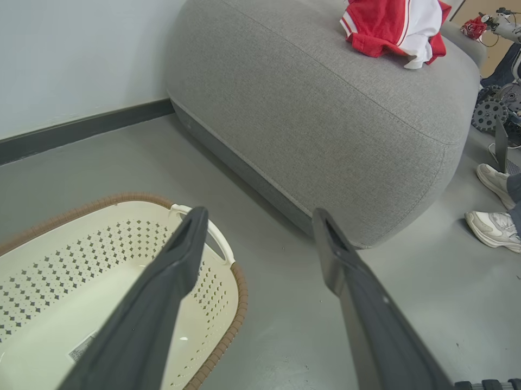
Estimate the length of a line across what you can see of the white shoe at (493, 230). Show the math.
Physical size ~ 10.8 cm
Opposite edges: (493, 247), (495, 213)
Apparent size = sqrt((495 - 493)**2 + (247 - 213)**2) = 34 px
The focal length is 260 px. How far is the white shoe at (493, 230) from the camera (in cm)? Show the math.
Depth = focal length * physical size / apparent size = 260 * 10.8 / 34 = 82.6 cm
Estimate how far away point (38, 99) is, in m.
0.447
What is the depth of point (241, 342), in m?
0.426
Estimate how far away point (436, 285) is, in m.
0.641
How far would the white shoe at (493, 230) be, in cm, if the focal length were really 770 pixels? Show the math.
Depth = focal length * physical size / apparent size = 770 * 10.8 / 34 = 244.6 cm
